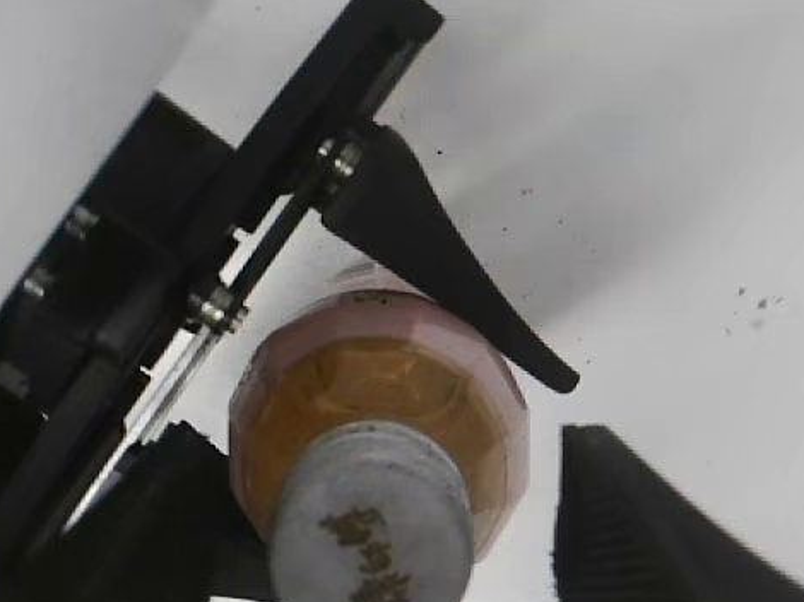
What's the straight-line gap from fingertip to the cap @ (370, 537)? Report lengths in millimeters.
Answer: 8 millimeters
